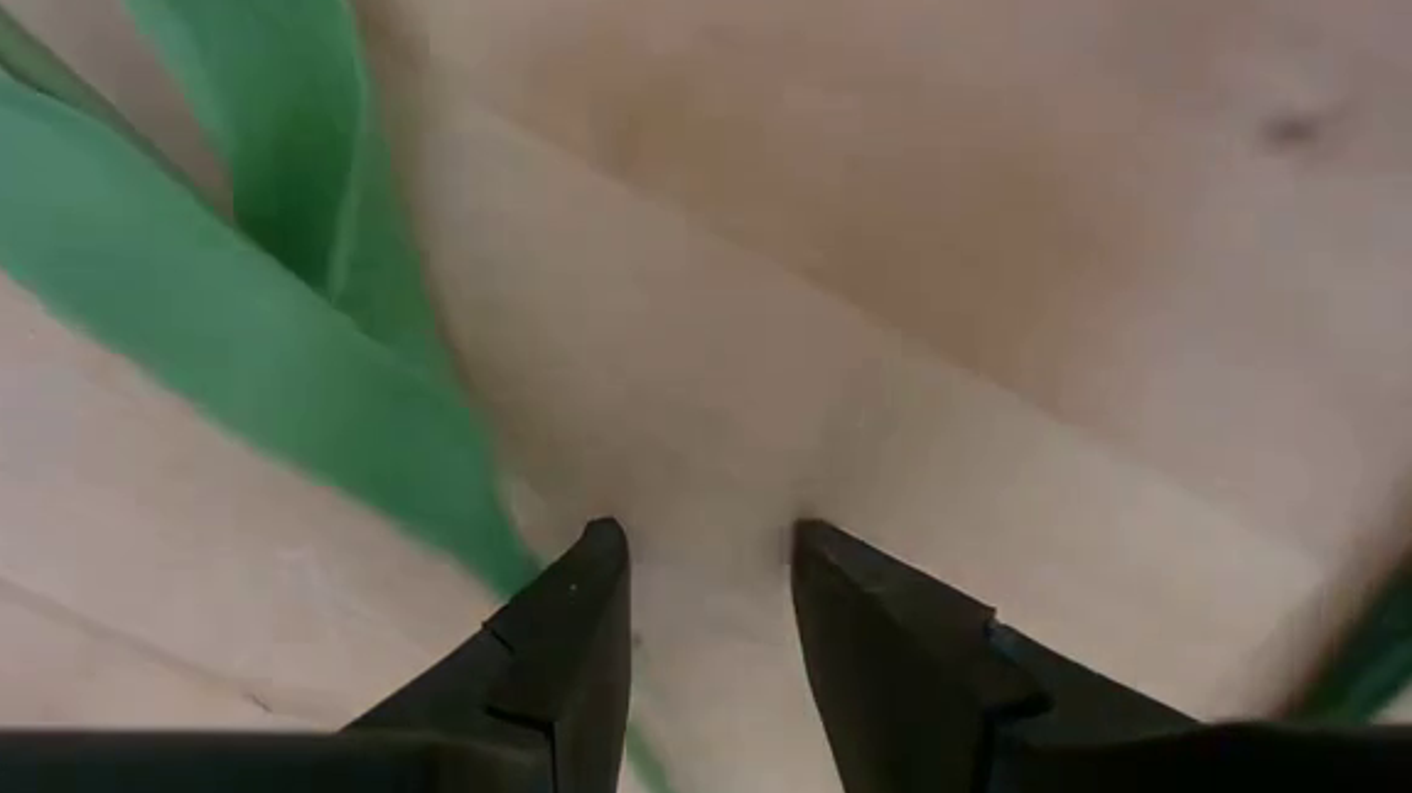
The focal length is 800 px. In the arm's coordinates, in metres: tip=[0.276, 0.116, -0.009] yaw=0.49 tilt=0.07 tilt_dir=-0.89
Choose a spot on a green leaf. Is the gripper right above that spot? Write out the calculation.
Green leaf: pixel (209, 320)
Where the gripper would land: (706, 564)
Gap right in the image: about -0.062 m
Gap up in the image: about 0.034 m
Image right, in the arm's axes = (cos(yaw), sin(yaw)) = (cos(0.49), sin(0.49)) = (0.882, 0.471)
Image up, in the arm's axes = (-sin(yaw), cos(yaw)) = (-0.471, 0.882)
Move = gap right * image right + gap up * image up = -0.062 * (0.882, 0.471) + 0.034 * (-0.471, 0.882) = (-0.071, 0.001) m
New position = tip + move = (0.276, 0.116) + (-0.071, 0.001) = (0.205, 0.117) m
Length of the move = sqrt((-0.071)^2 + 0.001^2) = 0.071 m
Lined up (within 0.02 m)? 0.071 >= 0.02, so no
